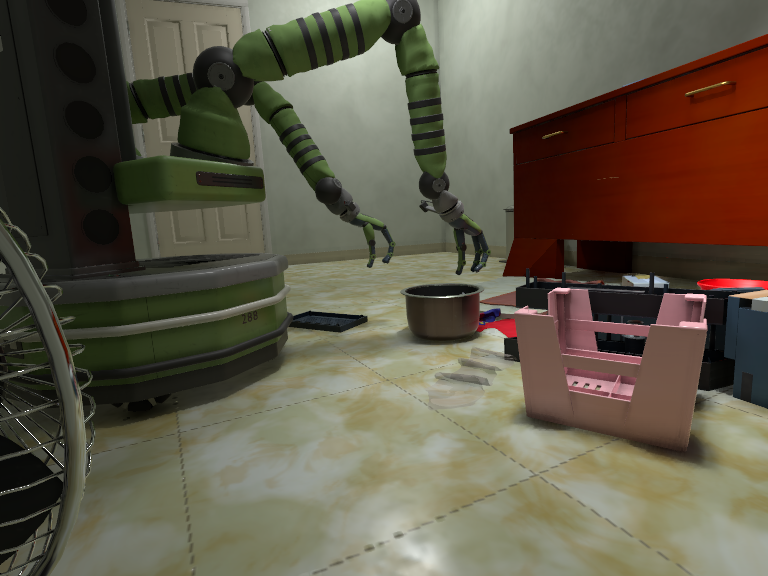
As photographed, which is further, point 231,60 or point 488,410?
point 231,60

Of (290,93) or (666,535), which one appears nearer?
(666,535)

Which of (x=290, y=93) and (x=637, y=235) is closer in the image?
(x=637, y=235)

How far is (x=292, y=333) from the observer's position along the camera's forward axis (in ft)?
4.373

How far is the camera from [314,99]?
3520mm

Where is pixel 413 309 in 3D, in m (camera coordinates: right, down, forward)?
(0.080, 0.058, 1.156)

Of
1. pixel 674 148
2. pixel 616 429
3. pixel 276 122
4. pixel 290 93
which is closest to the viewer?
pixel 616 429

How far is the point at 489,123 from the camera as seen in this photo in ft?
10.474

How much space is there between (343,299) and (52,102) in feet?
4.139

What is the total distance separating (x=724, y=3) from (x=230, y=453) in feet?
7.449

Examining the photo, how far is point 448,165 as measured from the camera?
3865mm

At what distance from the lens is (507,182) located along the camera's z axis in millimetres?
3057

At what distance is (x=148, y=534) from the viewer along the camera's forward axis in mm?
479

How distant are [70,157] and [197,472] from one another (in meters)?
0.588

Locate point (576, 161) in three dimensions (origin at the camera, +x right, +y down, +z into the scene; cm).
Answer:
(81.4, -53.5, 180.6)

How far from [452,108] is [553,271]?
7.395ft

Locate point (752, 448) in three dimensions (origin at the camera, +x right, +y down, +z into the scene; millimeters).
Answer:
(498, 217, 578)

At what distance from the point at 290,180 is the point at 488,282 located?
7.169 ft

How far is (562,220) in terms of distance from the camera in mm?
1919

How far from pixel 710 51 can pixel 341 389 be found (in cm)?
198.8

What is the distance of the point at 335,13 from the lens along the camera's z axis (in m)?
0.877

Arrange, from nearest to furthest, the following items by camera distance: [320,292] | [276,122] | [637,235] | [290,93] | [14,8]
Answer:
[14,8] < [276,122] < [637,235] < [320,292] < [290,93]

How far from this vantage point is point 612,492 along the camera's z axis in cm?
50.5
